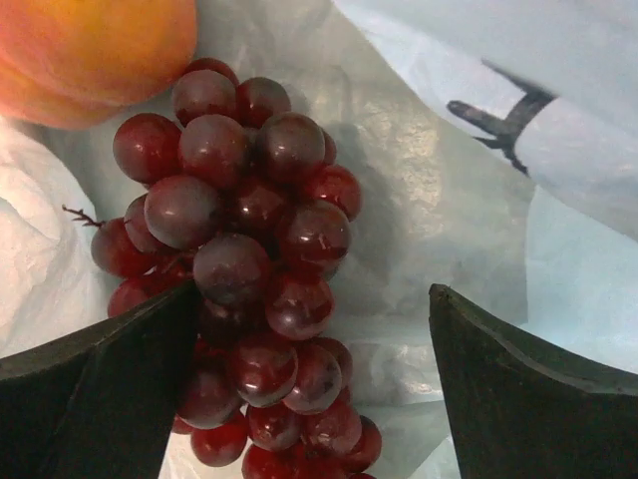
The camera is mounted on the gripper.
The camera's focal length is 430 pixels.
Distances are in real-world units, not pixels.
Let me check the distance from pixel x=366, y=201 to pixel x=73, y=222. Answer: 12.0 cm.
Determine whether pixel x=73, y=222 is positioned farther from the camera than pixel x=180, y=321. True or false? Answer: True.
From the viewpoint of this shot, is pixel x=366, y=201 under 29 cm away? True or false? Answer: True.
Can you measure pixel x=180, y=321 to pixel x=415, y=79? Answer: 10.8 cm.
